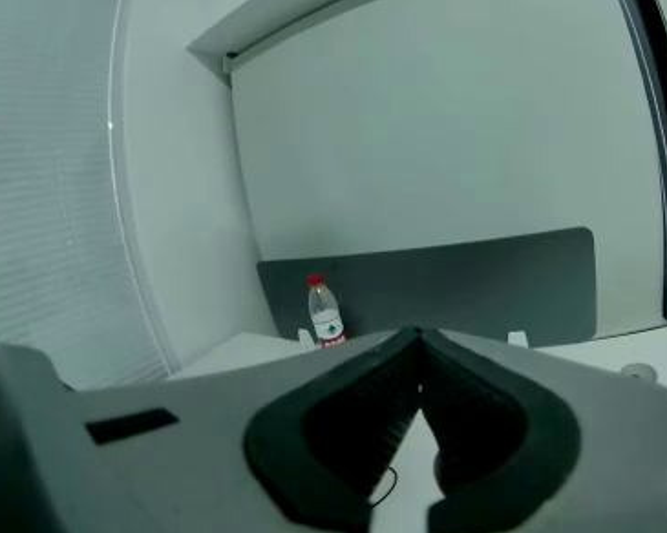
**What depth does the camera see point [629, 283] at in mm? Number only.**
441

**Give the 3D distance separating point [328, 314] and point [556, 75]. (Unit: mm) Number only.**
769

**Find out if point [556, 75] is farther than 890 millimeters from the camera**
no

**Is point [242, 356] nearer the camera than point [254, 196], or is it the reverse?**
point [242, 356]

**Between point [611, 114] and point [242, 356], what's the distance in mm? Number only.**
1156

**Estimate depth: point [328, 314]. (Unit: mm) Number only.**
639

